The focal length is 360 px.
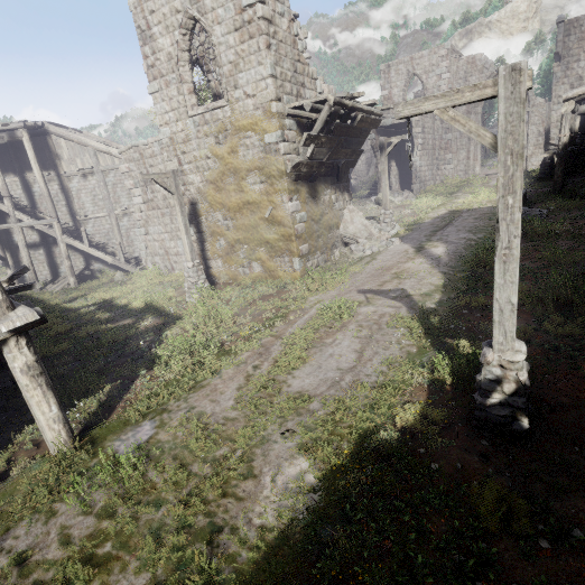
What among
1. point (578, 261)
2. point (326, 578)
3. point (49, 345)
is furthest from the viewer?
point (49, 345)

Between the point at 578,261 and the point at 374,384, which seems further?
the point at 578,261

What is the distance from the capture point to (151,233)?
66.5 feet

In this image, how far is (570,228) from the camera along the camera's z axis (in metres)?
13.8

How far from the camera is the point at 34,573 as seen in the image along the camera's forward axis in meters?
4.29

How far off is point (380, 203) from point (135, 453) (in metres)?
25.7

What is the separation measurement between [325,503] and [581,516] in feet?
9.53

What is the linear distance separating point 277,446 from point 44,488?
3.56m

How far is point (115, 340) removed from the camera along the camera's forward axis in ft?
40.6

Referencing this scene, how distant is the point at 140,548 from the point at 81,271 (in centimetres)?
2489

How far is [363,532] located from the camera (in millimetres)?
4043

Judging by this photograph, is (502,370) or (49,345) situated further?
(49,345)

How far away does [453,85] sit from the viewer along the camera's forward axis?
29882 millimetres

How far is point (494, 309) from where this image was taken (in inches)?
191

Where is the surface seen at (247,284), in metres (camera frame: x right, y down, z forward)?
(-1.89, -0.33, 15.28)

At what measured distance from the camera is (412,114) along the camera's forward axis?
4.73m

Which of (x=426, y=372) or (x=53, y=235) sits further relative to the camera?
(x=53, y=235)

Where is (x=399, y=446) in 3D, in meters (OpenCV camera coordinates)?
(1.62, 2.33, 5.28)

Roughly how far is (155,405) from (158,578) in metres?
3.78

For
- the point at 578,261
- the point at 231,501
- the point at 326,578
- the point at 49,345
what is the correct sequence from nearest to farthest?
the point at 326,578, the point at 231,501, the point at 578,261, the point at 49,345

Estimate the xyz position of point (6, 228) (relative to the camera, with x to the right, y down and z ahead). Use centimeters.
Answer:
(-1776, -396, 2323)

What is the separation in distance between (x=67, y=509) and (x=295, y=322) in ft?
21.2

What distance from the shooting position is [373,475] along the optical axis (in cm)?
486
